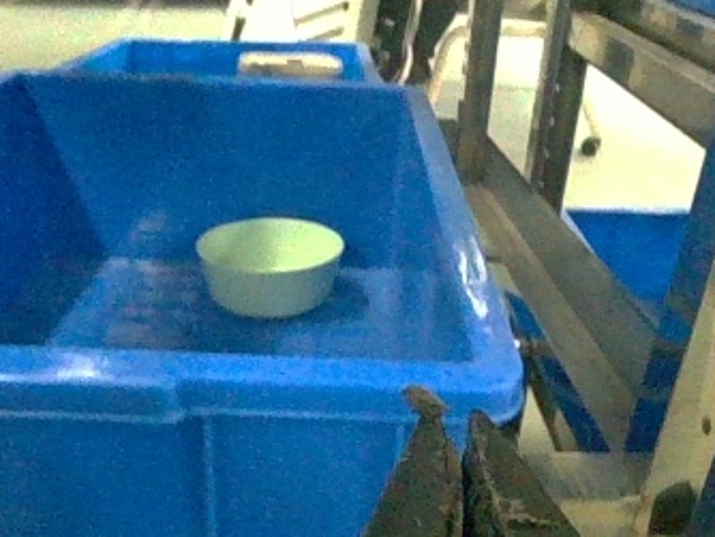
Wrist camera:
Quick one: depth of the green bowl located at (260,287)? (in millimeters) No need to be exact. Number only.

653

how wide would u say the green bowl located at (260,287) is
(in millimeters) No need to be exact. Number only.

103

